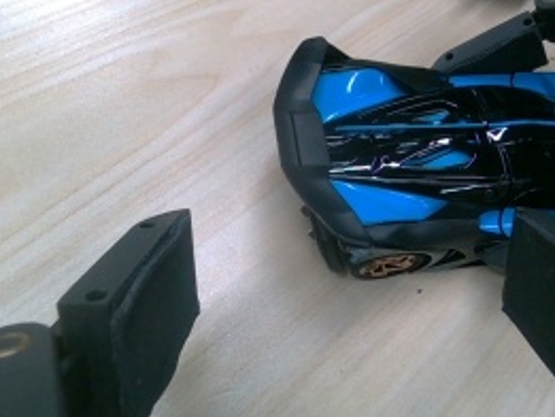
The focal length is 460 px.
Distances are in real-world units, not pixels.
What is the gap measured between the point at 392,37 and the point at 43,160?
5.66 inches

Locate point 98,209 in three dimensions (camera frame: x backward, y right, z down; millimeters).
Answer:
(-143, -54, 0)

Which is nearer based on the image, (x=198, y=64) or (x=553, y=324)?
(x=553, y=324)

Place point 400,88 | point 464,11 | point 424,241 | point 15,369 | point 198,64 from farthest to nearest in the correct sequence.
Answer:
point 464,11 → point 198,64 → point 400,88 → point 424,241 → point 15,369

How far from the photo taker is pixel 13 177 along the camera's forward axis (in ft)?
0.471

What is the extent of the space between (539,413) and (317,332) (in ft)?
0.233

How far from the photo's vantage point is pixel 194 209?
0.147 meters

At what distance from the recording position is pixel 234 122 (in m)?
0.164

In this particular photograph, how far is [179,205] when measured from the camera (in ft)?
0.482

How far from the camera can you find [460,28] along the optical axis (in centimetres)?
20.5

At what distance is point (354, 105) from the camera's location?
0.138 meters

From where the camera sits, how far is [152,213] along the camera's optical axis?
0.144 meters

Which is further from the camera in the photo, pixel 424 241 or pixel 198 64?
pixel 198 64

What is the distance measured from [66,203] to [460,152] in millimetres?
118

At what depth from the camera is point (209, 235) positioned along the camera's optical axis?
0.472ft

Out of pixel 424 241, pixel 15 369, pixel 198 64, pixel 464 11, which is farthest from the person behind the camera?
pixel 464 11

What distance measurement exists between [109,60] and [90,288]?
0.122 meters

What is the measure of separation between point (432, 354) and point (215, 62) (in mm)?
127

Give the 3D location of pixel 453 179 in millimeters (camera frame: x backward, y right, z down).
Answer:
(-130, 51, -8)

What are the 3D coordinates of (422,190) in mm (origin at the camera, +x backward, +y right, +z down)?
(-128, 41, -5)

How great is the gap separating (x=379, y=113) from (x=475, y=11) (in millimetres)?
117

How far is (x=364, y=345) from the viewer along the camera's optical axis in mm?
135

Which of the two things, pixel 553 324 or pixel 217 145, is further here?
pixel 217 145
